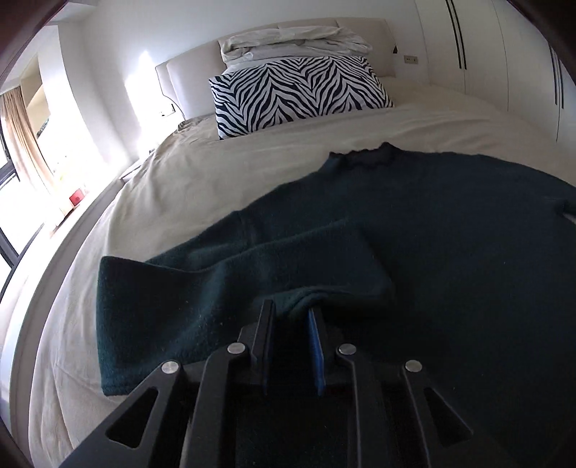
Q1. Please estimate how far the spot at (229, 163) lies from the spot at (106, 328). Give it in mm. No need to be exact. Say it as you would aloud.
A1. Three hundred sixty-one millimetres.

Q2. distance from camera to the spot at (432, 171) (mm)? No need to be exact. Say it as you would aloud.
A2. Two hundred thirty-three millimetres.

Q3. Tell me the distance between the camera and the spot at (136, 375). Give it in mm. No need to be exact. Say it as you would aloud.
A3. One hundred twenty millimetres.

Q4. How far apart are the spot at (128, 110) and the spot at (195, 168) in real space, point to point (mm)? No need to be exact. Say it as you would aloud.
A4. Two thousand seventy-one millimetres.

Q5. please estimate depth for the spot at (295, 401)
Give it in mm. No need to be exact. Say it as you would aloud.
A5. One hundred ten millimetres.

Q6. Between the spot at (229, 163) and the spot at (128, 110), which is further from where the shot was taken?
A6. The spot at (128, 110).

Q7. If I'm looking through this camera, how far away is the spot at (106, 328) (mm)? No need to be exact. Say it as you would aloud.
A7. One hundred thirty-three millimetres.

